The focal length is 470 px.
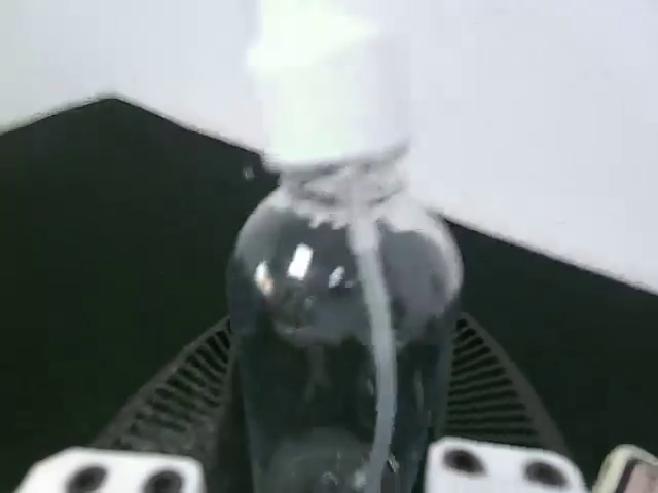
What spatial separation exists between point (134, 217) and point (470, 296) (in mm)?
175

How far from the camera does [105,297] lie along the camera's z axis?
7.88 inches

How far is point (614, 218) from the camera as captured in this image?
8.94 inches

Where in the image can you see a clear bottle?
(339, 298)

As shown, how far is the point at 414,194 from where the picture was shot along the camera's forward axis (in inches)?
11.17

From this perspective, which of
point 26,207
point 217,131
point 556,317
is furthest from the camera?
point 217,131

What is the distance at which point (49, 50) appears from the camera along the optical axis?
43.8 centimetres

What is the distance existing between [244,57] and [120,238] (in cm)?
15.5

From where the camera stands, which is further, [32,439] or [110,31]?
[110,31]

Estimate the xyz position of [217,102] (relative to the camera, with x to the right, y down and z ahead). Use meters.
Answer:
(-0.078, -0.102, 0.344)

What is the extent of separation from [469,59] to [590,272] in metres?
0.12

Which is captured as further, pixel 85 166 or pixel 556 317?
pixel 85 166

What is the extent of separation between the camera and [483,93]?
9.39 inches

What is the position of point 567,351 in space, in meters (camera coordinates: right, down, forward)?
(0.094, 0.043, 0.180)

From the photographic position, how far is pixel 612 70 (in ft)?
0.67

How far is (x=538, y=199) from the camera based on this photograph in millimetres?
244

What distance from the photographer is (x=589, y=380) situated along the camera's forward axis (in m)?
0.17

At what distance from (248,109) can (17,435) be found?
0.793ft
